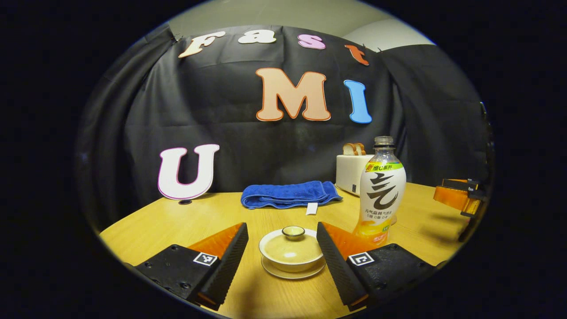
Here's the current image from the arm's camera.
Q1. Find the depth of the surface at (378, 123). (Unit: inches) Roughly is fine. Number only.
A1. 29

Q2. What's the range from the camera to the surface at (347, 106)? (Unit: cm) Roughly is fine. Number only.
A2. 71

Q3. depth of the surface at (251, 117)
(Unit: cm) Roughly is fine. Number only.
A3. 65

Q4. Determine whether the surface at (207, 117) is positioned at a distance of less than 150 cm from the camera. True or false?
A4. True.

